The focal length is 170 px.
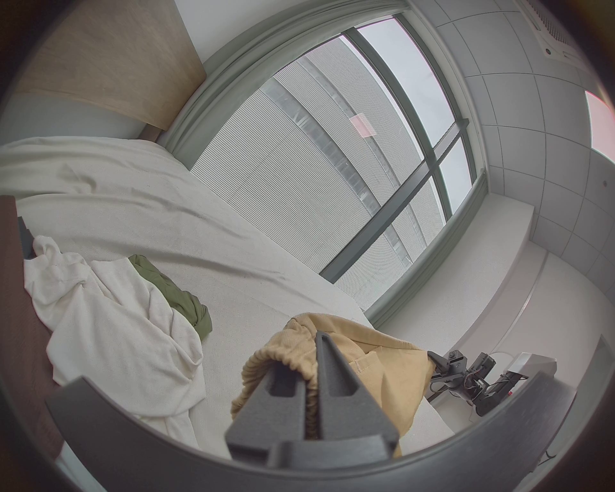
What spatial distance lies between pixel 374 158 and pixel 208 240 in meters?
1.340

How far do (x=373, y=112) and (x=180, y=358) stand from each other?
64.50 inches

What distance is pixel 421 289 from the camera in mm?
1741

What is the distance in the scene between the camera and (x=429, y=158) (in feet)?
4.381

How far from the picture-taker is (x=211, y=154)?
33.09 inches

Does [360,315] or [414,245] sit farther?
[414,245]

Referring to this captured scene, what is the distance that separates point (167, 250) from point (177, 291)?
0.422 ft

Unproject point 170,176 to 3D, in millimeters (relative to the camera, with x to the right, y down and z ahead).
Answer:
(-540, -277, 514)

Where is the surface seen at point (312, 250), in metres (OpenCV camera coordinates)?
(0.049, 0.028, 1.370)

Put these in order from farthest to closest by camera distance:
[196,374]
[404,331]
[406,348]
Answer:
[404,331] > [406,348] > [196,374]

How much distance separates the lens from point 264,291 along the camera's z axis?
48.4cm

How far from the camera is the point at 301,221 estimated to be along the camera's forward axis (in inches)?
48.54

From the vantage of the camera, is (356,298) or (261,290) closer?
(261,290)

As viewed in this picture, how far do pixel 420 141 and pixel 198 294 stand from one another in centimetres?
197.3

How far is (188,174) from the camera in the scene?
0.700 metres

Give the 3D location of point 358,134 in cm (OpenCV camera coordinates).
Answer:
(39.2, -85.3, 108.6)

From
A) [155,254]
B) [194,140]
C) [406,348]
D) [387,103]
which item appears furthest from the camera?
[387,103]

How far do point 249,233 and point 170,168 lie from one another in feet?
1.587

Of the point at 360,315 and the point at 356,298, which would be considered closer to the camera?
the point at 360,315

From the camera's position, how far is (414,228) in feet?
5.094

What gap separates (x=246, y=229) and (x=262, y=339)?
1.981 feet

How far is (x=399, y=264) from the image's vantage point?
5.490 feet

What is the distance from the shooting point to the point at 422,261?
1.591 m
